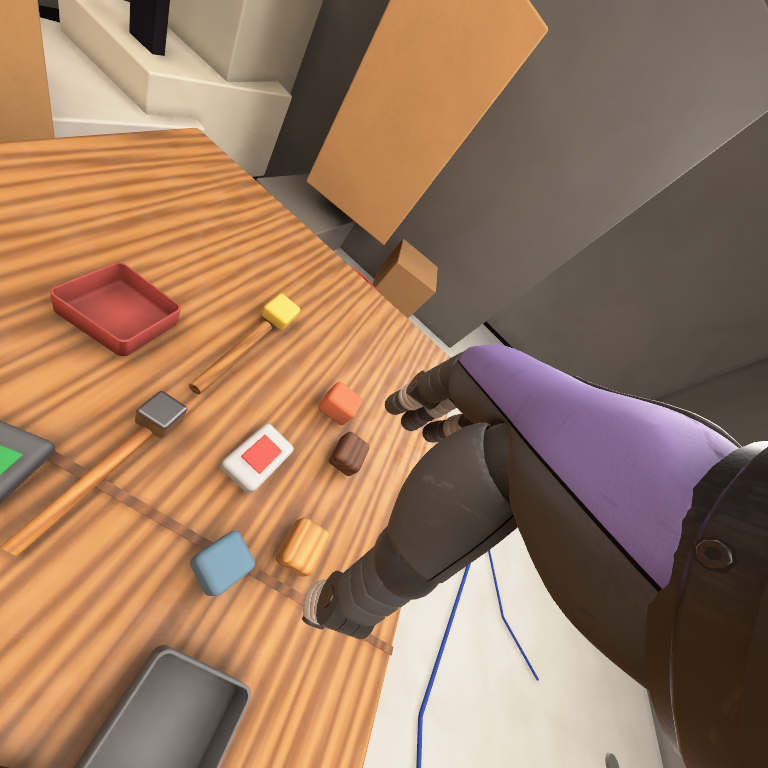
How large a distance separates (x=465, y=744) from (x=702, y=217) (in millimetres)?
3210

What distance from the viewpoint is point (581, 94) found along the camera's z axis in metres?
1.36

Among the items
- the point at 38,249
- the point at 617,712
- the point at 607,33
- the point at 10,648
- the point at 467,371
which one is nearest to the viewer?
the point at 467,371

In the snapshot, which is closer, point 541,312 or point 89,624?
point 89,624

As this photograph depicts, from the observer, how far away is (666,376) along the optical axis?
2.87 meters

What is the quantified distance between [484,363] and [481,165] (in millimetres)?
1950

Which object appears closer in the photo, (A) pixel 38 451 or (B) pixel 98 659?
(B) pixel 98 659

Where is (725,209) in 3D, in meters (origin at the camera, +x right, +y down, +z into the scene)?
(2.241, -1.145, 2.054)

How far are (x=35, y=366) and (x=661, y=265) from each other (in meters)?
3.30

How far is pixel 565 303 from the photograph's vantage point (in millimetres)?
2737

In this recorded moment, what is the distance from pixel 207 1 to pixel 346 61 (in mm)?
730

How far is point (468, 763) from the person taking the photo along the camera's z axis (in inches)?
43.73

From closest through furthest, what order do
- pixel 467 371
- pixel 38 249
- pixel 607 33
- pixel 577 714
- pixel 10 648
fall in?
pixel 467 371 < pixel 10 648 < pixel 38 249 < pixel 607 33 < pixel 577 714

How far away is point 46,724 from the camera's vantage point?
26.2cm

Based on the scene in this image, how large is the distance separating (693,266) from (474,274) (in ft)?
5.67

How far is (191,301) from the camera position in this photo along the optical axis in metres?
0.52

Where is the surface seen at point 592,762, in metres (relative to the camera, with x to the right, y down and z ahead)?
(0.944, 1.713, 1.417)

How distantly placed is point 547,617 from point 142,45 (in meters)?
2.89

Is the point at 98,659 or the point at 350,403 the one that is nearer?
the point at 98,659

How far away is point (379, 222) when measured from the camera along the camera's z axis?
1.51 m

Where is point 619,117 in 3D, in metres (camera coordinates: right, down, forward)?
(1.030, -1.165, 1.368)

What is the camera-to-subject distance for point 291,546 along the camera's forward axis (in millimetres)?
404

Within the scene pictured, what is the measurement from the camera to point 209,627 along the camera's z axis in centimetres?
34.8
